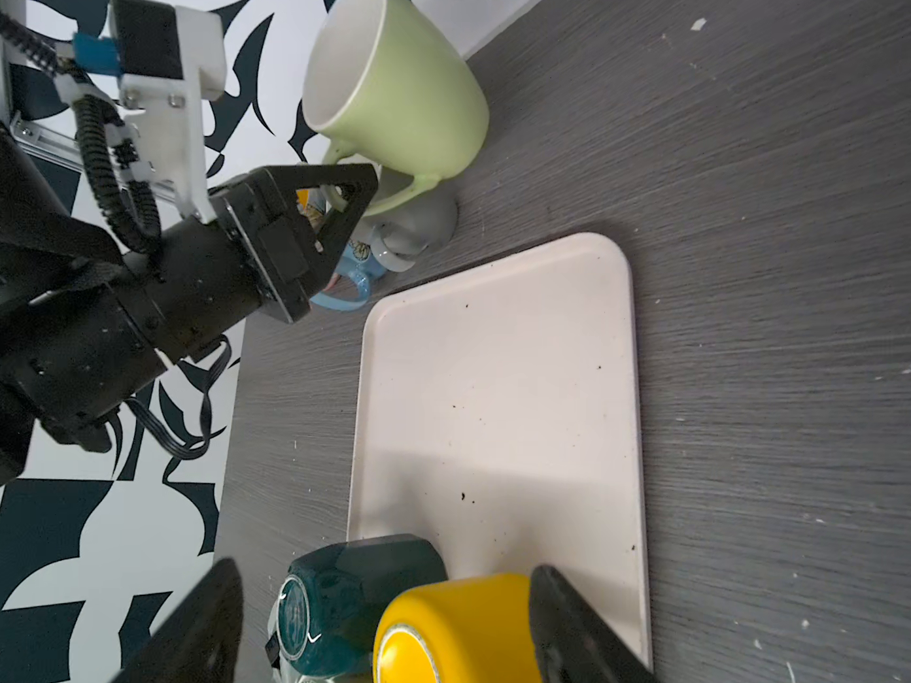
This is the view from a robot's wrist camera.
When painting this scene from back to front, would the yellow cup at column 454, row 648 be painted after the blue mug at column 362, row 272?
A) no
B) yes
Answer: B
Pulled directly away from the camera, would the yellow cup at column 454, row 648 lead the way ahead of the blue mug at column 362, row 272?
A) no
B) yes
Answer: A
